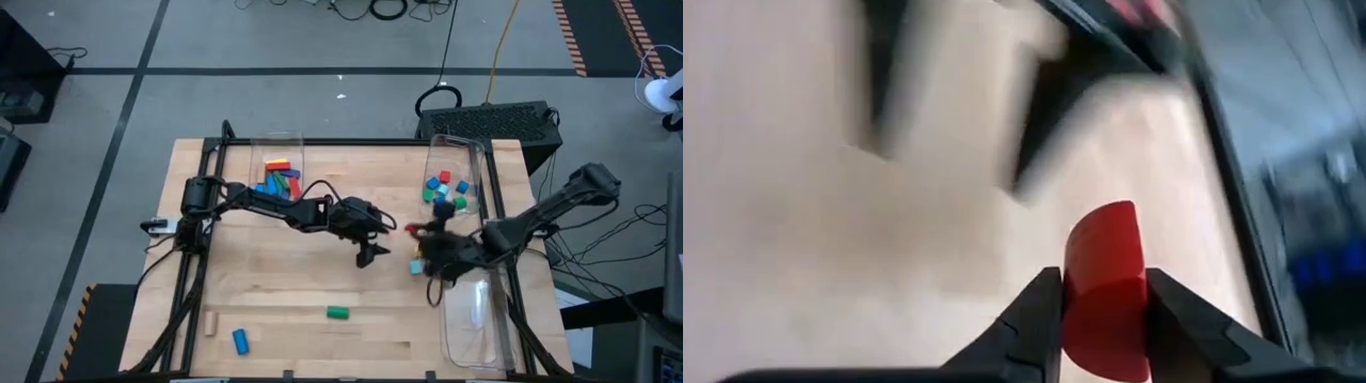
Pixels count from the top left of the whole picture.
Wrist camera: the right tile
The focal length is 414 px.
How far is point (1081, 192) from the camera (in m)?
0.35
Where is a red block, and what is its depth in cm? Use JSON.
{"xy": [1106, 292], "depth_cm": 8.8}
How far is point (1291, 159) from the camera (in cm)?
271.0
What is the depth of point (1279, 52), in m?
3.02
